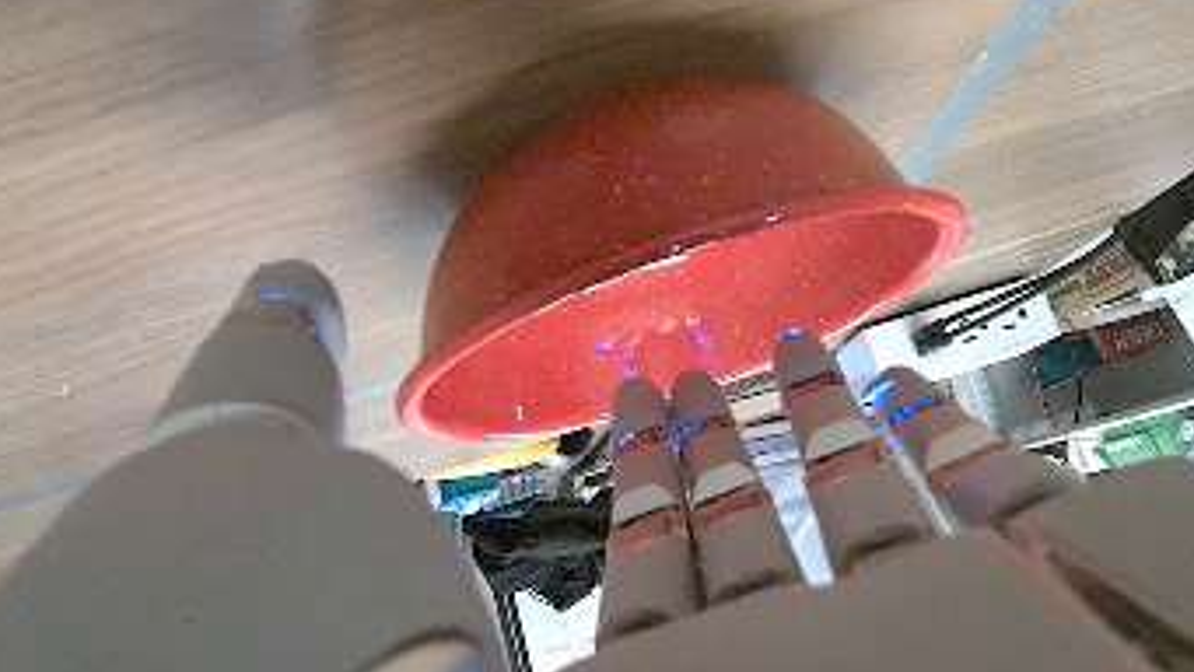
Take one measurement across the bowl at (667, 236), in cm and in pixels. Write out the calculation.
Real span ≈ 10.6 cm
Edge pixels: (426, 315), (890, 167)
Span in the image = √((890 − 426)² + (315 − 167)²) = 487 px
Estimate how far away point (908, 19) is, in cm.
20.3
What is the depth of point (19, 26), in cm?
12.7
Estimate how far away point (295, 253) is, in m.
0.223
